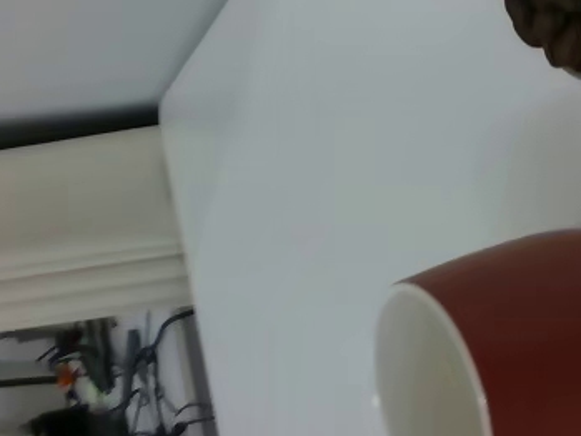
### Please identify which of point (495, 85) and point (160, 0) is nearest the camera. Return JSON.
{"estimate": "point (495, 85)"}

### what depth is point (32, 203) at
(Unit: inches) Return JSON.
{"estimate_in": 36.4}

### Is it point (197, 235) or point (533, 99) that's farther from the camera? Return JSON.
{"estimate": "point (197, 235)"}

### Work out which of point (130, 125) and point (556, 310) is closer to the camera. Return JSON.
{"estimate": "point (556, 310)"}

